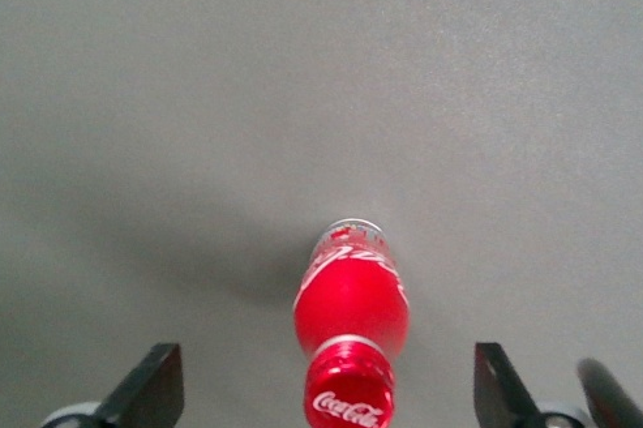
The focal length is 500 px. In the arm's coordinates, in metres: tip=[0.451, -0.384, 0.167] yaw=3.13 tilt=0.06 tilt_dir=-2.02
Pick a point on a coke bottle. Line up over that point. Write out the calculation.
Coke bottle: at (341, 354)
Spot straight below the gripper: (322, 352)
Error right in the picture ≈ 0.006 m
Error up in the picture ≈ 0.008 m
Picture right, in the arm's axes = (cos(yaw), sin(yaw)) = (cos(3.13), sin(3.13)) = (-1.000, 0.012)
Picture up, in the arm's axes = (-sin(yaw), cos(yaw)) = (-0.012, -1.000)
Move = error right · picture right + error up · picture up = 0.006 · (-1.000, 0.012) + 0.008 · (-0.012, -1.000) = (-0.006, -0.008) m
Goal = tip + move = (0.451, -0.384) + (-0.006, -0.008) = (0.445, -0.392) m
Length of the move = √((-0.006)² + (-0.008)²) = 0.010 m
Lined up to begin with (within 0.02 m)? 0.010 < 0.02, so yes
